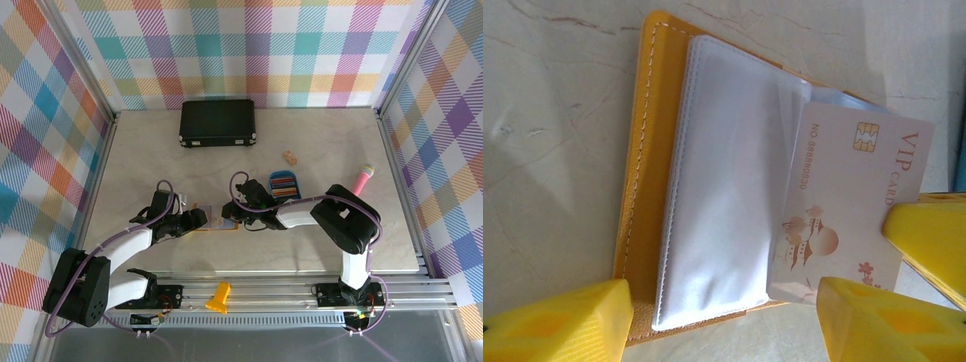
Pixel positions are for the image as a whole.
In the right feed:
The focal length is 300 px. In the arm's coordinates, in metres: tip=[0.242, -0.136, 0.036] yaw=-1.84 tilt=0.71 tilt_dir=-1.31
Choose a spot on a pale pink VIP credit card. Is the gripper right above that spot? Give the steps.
Pale pink VIP credit card: at (845, 204)
Where the gripper would land: (701, 280)
Offset right in the image ≈ 0.060 m
Offset up in the image ≈ 0.022 m
Image right, in the arm's axes = (cos(yaw), sin(yaw)) = (cos(-1.84), sin(-1.84)) = (-0.266, -0.964)
Image up, in the arm's axes = (-sin(yaw), cos(yaw)) = (0.964, -0.266)
Move = offset right × image right + offset up × image up = 0.060 × (-0.266, -0.964) + 0.022 × (0.964, -0.266) = (0.005, -0.064) m
New position = tip + move = (0.242, -0.136) + (0.005, -0.064) = (0.247, -0.200) m
Distance to move = √(0.005² + (-0.064)²) = 0.064 m
Lined up (within 0.02 m)? 0.064 ≥ 0.02, so no
